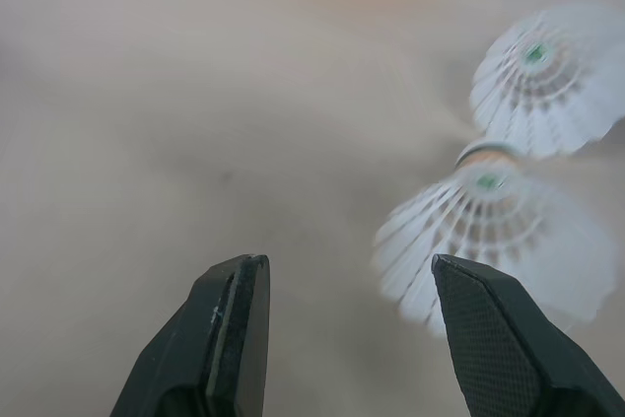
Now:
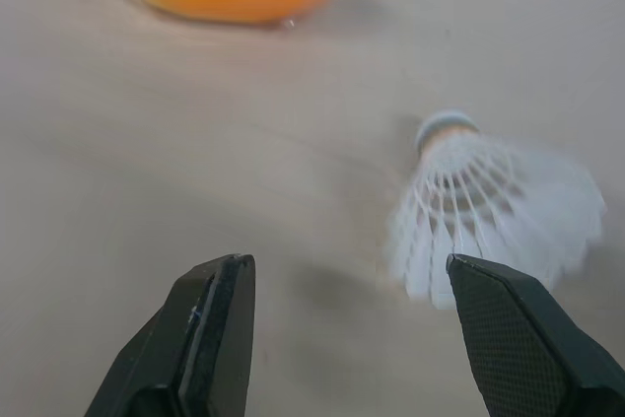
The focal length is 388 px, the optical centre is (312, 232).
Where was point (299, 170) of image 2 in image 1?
[415, 57]
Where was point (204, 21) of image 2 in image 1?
out of view
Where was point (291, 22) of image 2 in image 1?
out of view
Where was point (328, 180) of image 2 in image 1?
[437, 65]
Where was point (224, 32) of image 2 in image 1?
out of view
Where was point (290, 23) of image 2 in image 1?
out of view
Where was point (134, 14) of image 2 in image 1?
out of view
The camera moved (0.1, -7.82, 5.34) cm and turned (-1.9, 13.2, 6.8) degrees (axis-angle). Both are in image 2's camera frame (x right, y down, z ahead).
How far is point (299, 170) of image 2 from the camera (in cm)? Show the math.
Same point in image 1: (415, 57)
Lens distortion: small
Without the rotation = (415, 57) rotated by (1.9, -13.2, -6.8) degrees = (303, 41)
Shift in y = 41 - 170 = -129 px
Pixels from centre = 41 - 232 = -191 px
Depth = (focal length * move down - pixels from centre * move ahead) / shift = (388 * (-7.82) - (-191) * 5.34) / (-129) = (-3034.16 - (-1019.94)) / (-129) = -2014.22 / (-129) = 15.6 cm
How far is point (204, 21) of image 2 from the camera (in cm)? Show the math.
Same point in image 1: out of view, so can't triangulate
Depth ~ 19.1 cm
